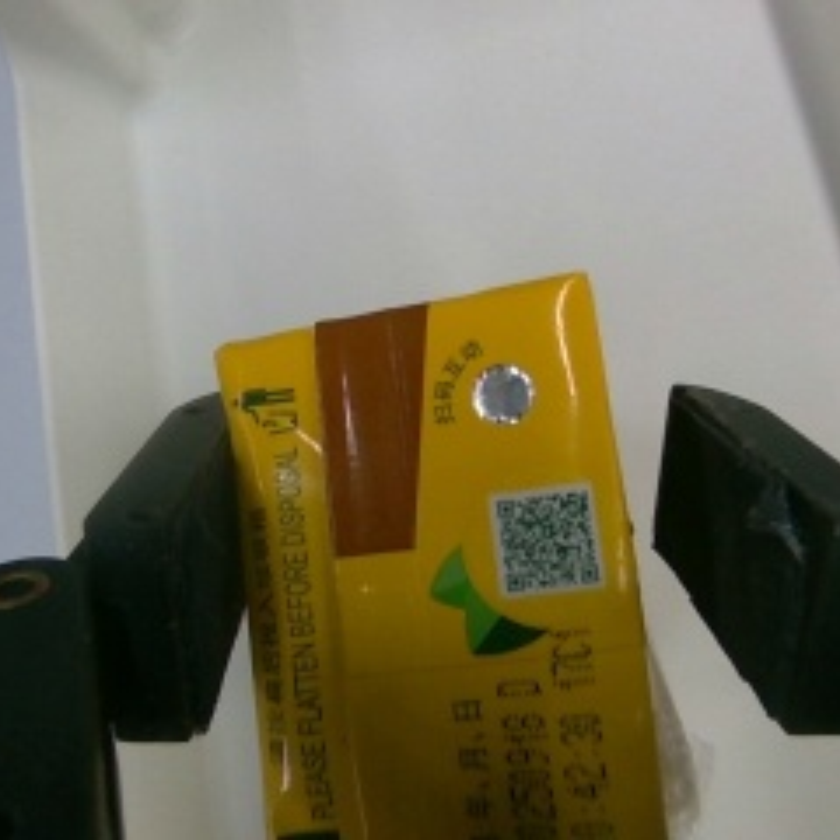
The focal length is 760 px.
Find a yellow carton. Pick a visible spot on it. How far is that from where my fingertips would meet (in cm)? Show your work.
Where the fingertips would meet: at (478, 463), depth ~ 11.2 cm
Yellow carton: at (449, 638), depth ~ 7.1 cm
Forward = object depth - fingertip depth = 7.1 - 11.2 = -4.1 cm
Right of the fingertips ~ -0.6 cm
Down from the fingertips ~ 1.4 cm
Total distance = sqrt(forward**2 + right**2 + down**2) = sqrt((-4.1)**2 + (-0.6)**2 + 1.4**2) = 4.4 cm
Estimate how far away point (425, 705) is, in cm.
7.1
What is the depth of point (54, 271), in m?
0.181
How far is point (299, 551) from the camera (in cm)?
7.4
